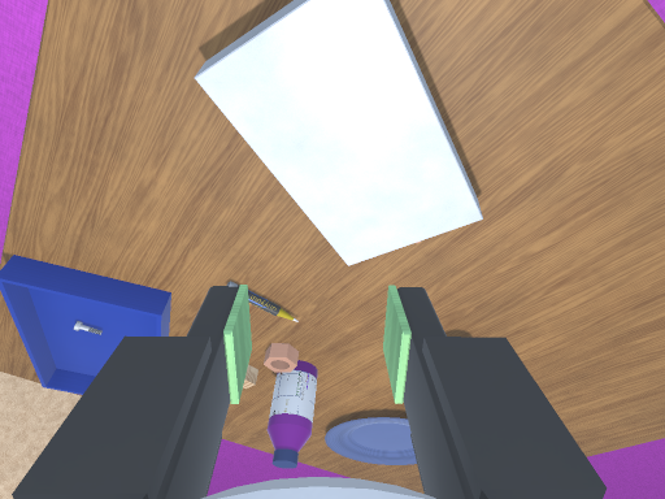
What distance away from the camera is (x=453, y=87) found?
282 mm

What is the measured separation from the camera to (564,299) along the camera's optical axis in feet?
1.42

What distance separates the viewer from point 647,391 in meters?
0.56

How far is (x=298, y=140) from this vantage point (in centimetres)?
28.9

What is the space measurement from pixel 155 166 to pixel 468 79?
0.25 meters

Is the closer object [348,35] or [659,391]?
[348,35]

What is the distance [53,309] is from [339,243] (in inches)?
15.34

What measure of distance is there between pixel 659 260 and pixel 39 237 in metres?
0.60

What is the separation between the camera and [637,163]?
0.31m

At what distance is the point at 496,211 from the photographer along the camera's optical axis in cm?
35.6

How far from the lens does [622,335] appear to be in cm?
47.1

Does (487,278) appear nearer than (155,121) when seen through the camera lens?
No

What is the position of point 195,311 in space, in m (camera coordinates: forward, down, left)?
(0.496, 0.074, 0.164)

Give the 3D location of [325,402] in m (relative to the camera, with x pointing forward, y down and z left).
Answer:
(0.650, 0.240, 0.011)

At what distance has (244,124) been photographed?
282mm

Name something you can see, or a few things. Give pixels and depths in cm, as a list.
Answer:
- bolt (86, 328): 52.2 cm
- nut (283, 354): 52.2 cm
- tray (59, 319): 52.4 cm
- bottle (292, 413): 51.0 cm
- plate (373, 441): 74.2 cm
- box (344, 124): 27.7 cm

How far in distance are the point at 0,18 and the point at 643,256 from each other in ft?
4.66

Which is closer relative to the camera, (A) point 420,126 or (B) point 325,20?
(B) point 325,20
